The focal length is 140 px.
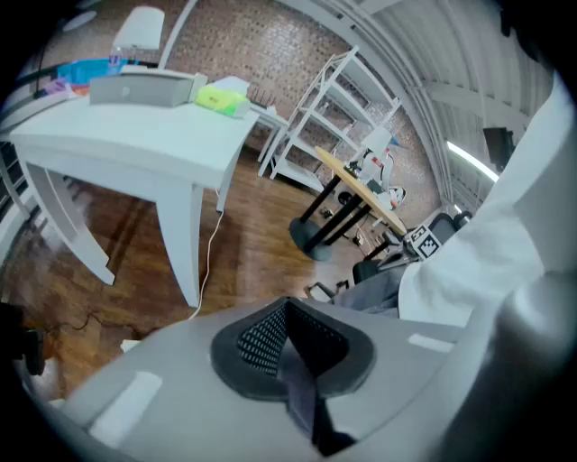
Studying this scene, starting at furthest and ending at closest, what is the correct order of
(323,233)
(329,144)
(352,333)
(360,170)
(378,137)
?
(329,144), (323,233), (360,170), (378,137), (352,333)

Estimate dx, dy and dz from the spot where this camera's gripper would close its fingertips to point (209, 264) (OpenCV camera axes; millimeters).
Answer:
(-490, 159, 646)

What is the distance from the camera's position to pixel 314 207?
4.714ft

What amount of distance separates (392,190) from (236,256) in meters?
3.449

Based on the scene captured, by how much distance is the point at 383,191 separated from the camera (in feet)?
3.460

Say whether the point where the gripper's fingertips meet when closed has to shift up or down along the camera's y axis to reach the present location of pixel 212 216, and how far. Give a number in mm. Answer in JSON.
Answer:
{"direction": "up", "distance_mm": 163}

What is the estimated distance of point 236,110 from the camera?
0.288 meters

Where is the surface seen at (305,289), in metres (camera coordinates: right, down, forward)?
(0.132, 0.462, 1.013)

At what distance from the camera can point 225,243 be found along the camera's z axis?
0.907 metres

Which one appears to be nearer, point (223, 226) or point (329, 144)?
point (223, 226)

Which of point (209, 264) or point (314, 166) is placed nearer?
point (209, 264)

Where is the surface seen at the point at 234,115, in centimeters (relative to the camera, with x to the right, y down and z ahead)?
(-14.7, -31.8, 29.6)

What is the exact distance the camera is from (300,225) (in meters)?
1.500

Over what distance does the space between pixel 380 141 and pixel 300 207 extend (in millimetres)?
1153

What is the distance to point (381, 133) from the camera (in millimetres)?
696

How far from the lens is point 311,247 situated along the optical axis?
1277mm

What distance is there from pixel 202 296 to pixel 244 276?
0.933 ft

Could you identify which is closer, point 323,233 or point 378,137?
point 378,137

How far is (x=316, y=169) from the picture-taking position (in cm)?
256.8

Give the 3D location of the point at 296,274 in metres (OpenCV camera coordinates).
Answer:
(0.062, 0.356, 1.056)

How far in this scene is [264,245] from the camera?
1074mm

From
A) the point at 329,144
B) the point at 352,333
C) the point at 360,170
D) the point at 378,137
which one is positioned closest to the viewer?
the point at 352,333

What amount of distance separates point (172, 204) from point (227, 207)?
3.263 feet

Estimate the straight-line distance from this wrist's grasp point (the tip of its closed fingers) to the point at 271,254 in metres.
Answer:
0.974

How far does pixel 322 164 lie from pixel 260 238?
2.165 meters

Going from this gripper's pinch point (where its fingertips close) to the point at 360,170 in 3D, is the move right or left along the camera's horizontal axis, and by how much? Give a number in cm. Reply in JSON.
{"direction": "right", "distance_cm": 54.2}

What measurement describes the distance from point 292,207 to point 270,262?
0.846 metres
